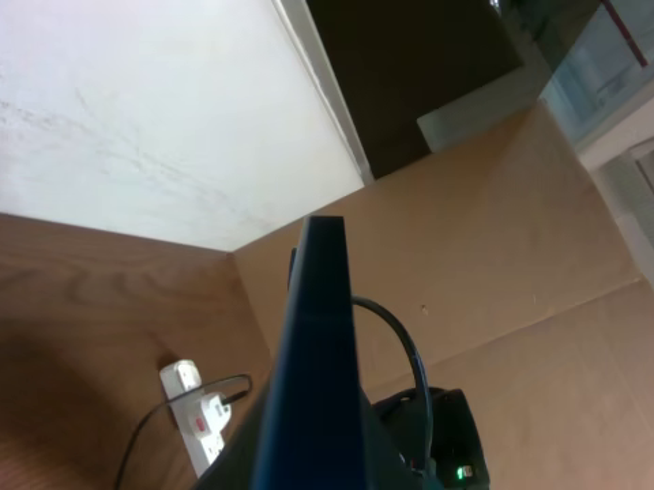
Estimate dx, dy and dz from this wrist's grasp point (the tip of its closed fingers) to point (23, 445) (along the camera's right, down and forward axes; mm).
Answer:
(-262, 142, 281)

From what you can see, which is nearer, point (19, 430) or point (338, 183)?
point (19, 430)

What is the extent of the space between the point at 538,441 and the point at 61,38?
3.176ft

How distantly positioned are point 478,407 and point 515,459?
0.115m

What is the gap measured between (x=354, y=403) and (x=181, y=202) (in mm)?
618

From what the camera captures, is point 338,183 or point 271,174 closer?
point 271,174

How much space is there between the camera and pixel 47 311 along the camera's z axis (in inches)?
18.30

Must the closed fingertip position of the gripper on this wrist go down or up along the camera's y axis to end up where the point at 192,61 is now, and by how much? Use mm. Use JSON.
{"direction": "up", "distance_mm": 188}

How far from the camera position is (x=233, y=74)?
0.407m

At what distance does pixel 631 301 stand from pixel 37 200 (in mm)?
976

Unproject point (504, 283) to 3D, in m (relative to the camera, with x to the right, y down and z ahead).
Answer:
(0.357, 0.078, 0.899)

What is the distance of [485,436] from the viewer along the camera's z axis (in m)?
0.881

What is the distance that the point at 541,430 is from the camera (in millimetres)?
859

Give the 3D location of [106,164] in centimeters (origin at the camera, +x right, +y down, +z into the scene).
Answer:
(-23.3, -8.6, 46.0)

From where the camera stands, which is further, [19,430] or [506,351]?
[506,351]

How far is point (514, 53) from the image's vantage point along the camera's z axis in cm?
94.3

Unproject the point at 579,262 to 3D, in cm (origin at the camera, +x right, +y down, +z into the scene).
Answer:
(49.1, 3.3, 86.9)

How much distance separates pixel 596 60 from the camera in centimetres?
313.3

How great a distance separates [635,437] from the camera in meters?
0.822

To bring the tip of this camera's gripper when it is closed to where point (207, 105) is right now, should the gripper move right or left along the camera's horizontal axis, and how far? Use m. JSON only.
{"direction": "left", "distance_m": 0.115}

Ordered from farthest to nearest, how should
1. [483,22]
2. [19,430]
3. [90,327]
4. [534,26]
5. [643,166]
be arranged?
[643,166], [534,26], [483,22], [90,327], [19,430]

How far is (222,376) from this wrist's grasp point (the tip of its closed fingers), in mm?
728

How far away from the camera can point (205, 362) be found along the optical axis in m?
0.737

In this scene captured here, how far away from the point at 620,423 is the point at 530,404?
0.156 m

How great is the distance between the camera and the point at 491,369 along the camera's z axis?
89.2 centimetres

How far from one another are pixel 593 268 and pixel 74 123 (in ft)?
2.929

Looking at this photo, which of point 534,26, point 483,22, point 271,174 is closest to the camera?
point 271,174
